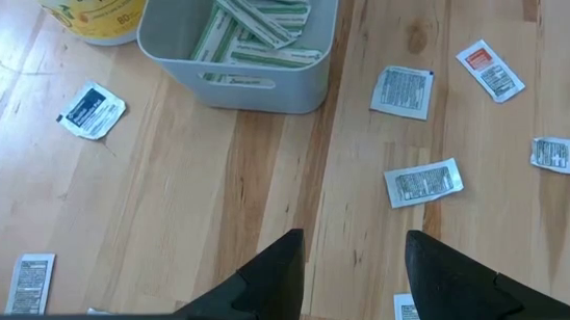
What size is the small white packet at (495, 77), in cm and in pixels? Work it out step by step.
Actual size ≈ 6.1 cm
Opposite edges: (469, 47), (512, 96)
Size in the image = sqrt((512 - 469)^2 + (96 - 47)^2) = 65 px
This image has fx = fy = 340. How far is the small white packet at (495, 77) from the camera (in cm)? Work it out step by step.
Depth = focal length * actual size / size in the image = 340 * 6.1 / 65 = 31.9 cm
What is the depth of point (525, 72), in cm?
30.8
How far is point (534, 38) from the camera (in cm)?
31.6
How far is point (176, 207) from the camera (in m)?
0.29
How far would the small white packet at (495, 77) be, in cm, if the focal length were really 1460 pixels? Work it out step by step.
Depth = focal length * actual size / size in the image = 1460 * 6.1 / 65 = 137.0 cm
